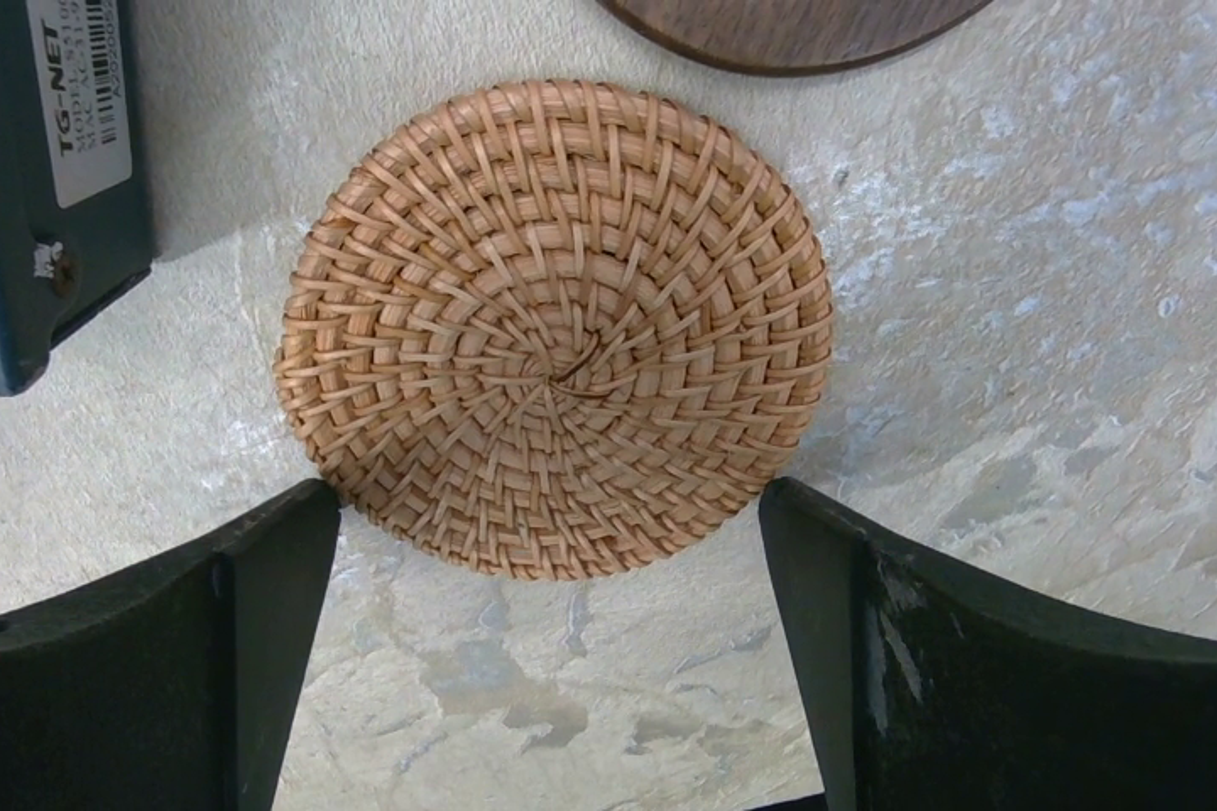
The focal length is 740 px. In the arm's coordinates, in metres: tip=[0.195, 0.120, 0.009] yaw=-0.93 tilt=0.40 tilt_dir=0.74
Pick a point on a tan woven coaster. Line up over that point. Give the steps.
Tan woven coaster: at (555, 353)
Where the gripper would land: (548, 492)
Gap right in the picture ≈ 0.002 m
Gap up in the picture ≈ 0.032 m
Picture right, in the arm's axes = (cos(yaw), sin(yaw)) = (cos(-0.93), sin(-0.93)) = (0.598, -0.802)
Picture up, in the arm's axes = (-sin(yaw), cos(yaw)) = (0.802, 0.598)
Move = gap right × picture right + gap up × picture up = 0.002 × (0.598, -0.802) + 0.032 × (0.802, 0.598) = (0.027, 0.018) m
Goal = tip + move = (0.195, 0.120) + (0.027, 0.018) = (0.222, 0.138) m
Length of the move = √(0.027² + 0.018²) = 0.032 m
Lined up to begin with (within 0.02 m)? 0.032 ≥ 0.02, so no
